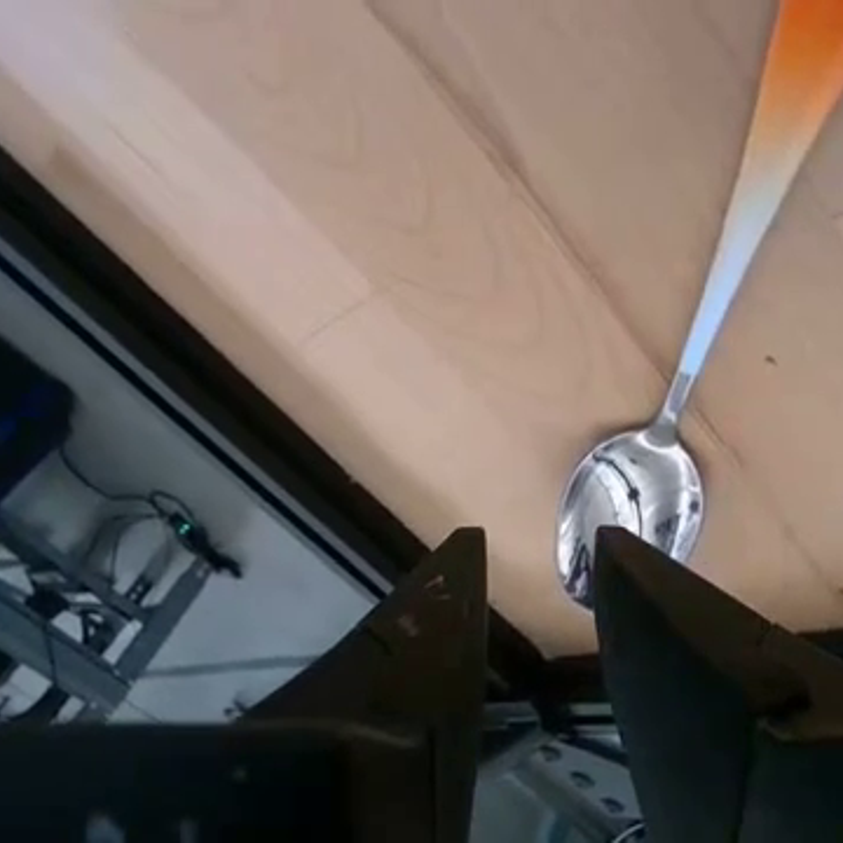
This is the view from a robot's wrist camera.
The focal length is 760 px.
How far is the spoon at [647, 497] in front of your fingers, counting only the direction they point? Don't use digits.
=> six centimetres
